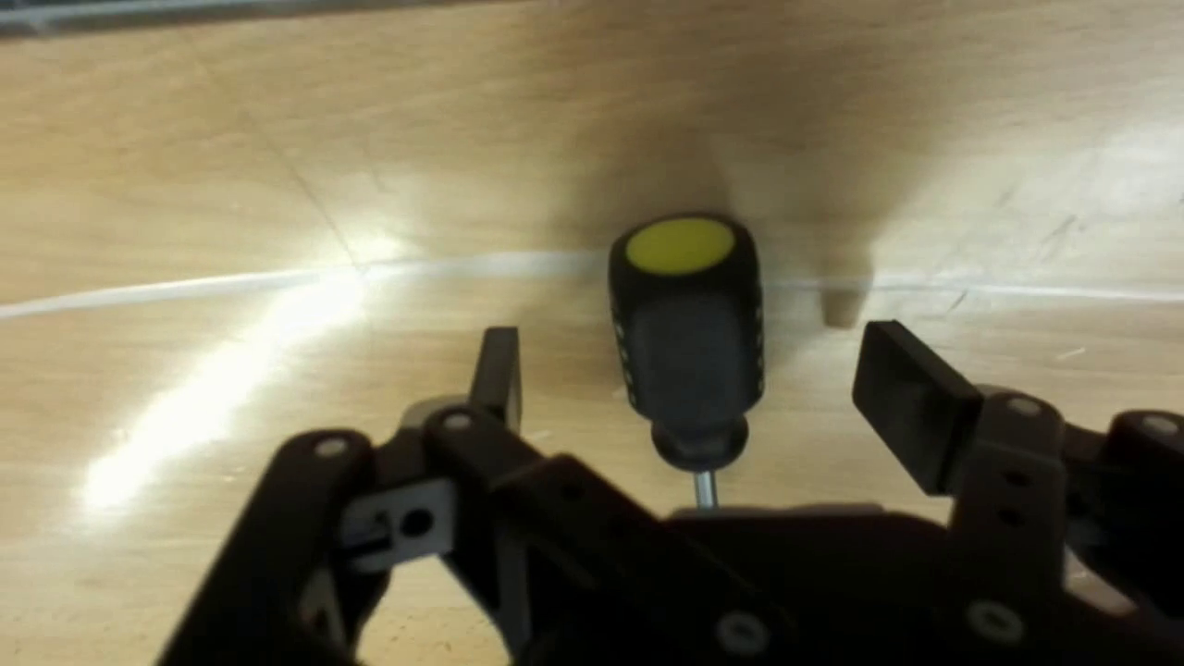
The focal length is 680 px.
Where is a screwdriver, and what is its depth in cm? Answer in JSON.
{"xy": [694, 342], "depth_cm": 14.2}
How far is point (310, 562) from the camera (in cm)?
8.3
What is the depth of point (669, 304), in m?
0.14
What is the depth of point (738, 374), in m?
0.15
